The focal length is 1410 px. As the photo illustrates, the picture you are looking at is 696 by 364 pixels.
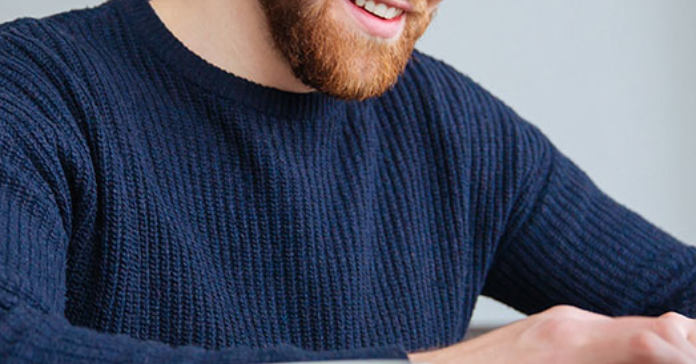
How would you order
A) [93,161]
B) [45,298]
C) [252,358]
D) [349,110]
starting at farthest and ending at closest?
1. [349,110]
2. [93,161]
3. [45,298]
4. [252,358]

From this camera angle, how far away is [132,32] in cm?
141

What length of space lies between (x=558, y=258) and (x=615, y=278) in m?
0.07

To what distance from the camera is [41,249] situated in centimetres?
103

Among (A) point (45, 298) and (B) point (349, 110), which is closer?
(A) point (45, 298)

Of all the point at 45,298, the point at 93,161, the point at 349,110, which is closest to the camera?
the point at 45,298

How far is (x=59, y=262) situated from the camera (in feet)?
3.54

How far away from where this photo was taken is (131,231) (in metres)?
1.28

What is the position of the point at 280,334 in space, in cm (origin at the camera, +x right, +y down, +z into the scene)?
(-6, 14, 134)

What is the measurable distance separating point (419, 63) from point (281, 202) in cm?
33

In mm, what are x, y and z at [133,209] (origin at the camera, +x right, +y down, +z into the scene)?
(-196, 25, 1281)

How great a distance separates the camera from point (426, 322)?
147 centimetres

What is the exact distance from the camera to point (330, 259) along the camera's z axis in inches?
54.8

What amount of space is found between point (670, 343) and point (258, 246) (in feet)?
2.01

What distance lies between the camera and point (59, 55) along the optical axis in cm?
129

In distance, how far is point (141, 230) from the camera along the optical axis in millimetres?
1284

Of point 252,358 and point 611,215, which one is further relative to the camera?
point 611,215

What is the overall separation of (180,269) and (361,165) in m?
0.26

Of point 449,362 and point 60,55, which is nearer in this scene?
point 449,362

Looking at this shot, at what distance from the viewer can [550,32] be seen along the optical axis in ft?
10.3

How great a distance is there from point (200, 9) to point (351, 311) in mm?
354

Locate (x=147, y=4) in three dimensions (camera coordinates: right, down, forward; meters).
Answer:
(-0.21, -0.18, 1.44)

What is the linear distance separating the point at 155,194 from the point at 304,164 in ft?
0.58
